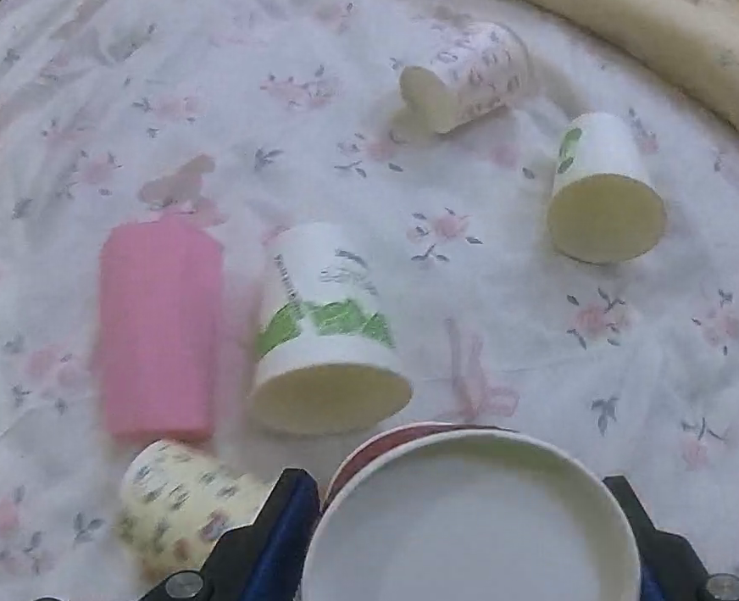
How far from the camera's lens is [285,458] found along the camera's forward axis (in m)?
0.245

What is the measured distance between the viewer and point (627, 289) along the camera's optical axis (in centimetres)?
29.3

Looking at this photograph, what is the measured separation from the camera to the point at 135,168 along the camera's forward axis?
0.322 meters

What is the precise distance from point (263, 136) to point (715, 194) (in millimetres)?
324

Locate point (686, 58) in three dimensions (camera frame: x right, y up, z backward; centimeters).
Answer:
(24.6, 20.7, -33.6)

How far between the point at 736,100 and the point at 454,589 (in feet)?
1.403

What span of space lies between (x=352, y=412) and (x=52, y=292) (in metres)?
0.198

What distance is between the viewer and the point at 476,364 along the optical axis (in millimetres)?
269

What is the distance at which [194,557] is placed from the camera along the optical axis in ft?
0.554

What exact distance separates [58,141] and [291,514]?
1.207 ft

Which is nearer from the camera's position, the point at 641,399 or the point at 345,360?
the point at 345,360

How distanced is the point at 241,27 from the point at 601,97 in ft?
0.983

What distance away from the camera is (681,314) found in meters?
0.282

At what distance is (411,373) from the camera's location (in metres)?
0.267

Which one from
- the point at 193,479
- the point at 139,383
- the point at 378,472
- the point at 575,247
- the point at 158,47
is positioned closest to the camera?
the point at 378,472

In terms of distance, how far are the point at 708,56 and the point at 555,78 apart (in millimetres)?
133

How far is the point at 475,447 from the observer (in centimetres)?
8.1

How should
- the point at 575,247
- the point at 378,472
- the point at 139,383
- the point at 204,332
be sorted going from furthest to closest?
the point at 575,247, the point at 204,332, the point at 139,383, the point at 378,472

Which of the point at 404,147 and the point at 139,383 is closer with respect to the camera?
the point at 139,383

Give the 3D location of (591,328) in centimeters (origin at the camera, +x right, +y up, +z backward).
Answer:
(12.7, -1.5, -28.1)

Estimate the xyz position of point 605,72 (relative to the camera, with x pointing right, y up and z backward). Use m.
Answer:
(0.183, 0.192, -0.366)

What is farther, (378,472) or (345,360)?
(345,360)

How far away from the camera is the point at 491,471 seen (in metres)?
0.081
